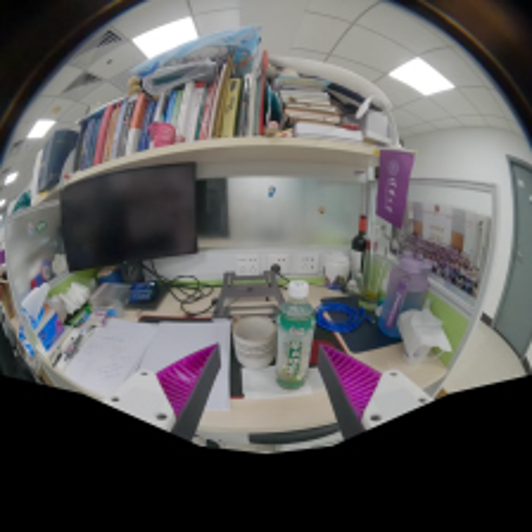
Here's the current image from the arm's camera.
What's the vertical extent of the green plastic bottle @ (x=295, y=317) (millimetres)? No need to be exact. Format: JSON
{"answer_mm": 216}

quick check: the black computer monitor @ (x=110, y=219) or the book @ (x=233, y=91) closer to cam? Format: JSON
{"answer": "book"}

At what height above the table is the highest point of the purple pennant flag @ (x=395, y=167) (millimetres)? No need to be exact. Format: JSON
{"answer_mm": 470}

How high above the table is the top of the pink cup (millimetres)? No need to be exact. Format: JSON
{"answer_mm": 569}

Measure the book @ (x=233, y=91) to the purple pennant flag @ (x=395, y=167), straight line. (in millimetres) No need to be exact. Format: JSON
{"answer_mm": 487}

